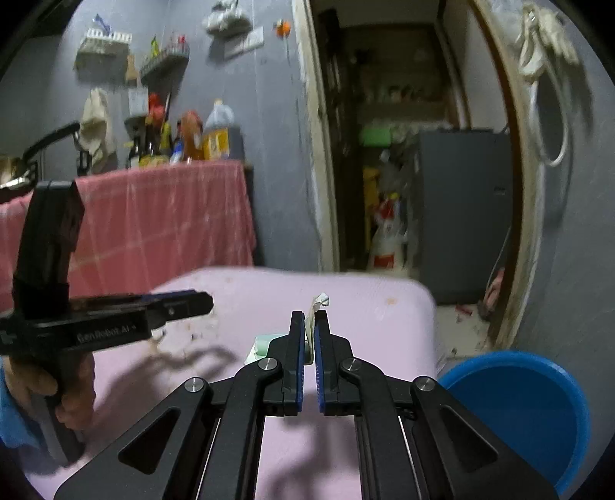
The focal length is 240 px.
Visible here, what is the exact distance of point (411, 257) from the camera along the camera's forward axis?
52.59 inches

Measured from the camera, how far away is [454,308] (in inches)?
40.17

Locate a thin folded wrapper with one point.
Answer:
(318, 300)

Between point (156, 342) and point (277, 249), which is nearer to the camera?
point (156, 342)

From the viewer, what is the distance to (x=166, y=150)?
2.396 feet

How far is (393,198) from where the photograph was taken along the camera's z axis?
60.40 inches

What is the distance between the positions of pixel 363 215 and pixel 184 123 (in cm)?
120.9

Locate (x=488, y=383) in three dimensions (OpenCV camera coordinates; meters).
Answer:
(0.281, 0.195, 0.239)

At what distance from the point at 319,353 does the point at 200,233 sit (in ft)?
1.76

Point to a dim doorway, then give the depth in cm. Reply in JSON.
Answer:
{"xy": [388, 154], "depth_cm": 146.9}

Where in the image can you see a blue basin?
(519,408)

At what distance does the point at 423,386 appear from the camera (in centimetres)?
6.1

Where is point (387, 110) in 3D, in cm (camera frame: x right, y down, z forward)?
(66.6, -118.1, 156.9)

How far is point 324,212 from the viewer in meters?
0.74

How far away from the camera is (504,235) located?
2.690ft

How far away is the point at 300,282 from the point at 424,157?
0.84 m

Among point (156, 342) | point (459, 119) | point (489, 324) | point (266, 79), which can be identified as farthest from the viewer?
point (459, 119)

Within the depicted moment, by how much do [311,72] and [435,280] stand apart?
1034 mm

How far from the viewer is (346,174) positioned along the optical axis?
56.99 inches

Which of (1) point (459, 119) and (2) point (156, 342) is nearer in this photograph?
(2) point (156, 342)
